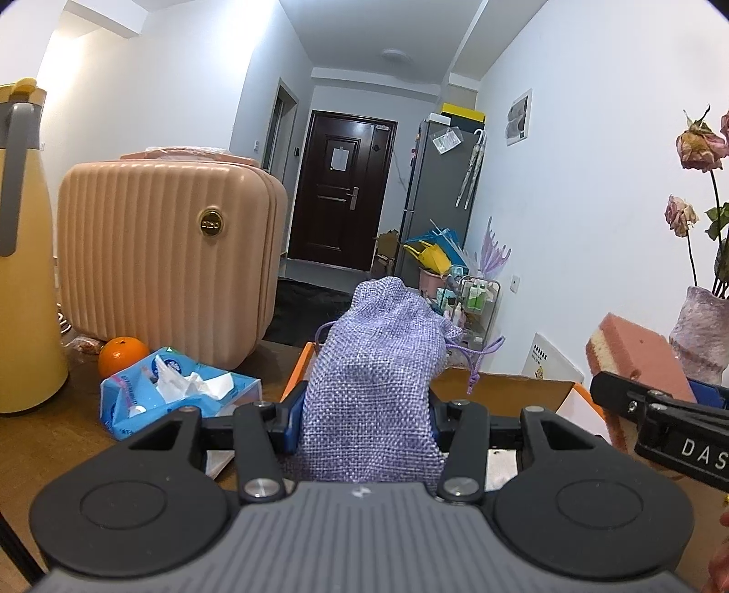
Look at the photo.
How far is the lavender drawstring pouch at pixel column 378, row 388 from me, looking through this camera? Report lengths in cm. Number only.
12.0
Can you estimate how far the orange at pixel column 122, row 361 is from the ribbed peach suitcase at pixel column 169, row 269? Report lengths in cm. Number only.
10.8
The open cardboard box at pixel column 510, row 388 — depth? Report lengths in cm. Number only.
35.6
Please give distance of the lavender drawstring pouch at pixel column 378, row 388 from the open cardboard box at pixel column 510, row 388. Report lengths in cm. Number only.
29.4
Quick check: how far is pixel column 514, row 49 from the blue tissue pack at pixel column 173, row 392? Report lengths in cm. Number only.
292.2
How much depth separates the blue tissue pack at pixel column 173, row 392 from the ribbed peach suitcase at pixel column 169, row 269? Report lengths in cm. Number only.
7.9
How far apart, point to point, are pixel column 527, row 184 and pixel column 633, row 218? Report lengths in cm. Number only.
96.5
